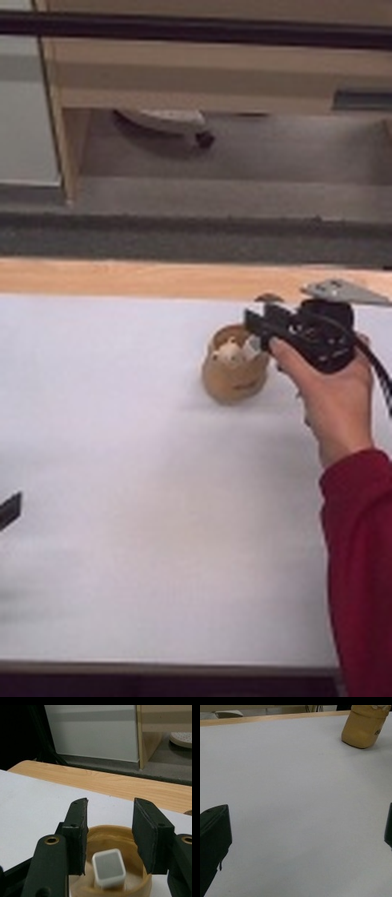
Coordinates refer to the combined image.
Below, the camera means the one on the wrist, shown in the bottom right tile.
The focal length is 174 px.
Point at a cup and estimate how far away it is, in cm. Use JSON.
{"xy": [364, 727], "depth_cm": 32.1}
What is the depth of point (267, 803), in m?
0.211
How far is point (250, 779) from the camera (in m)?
0.242
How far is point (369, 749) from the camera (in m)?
0.349
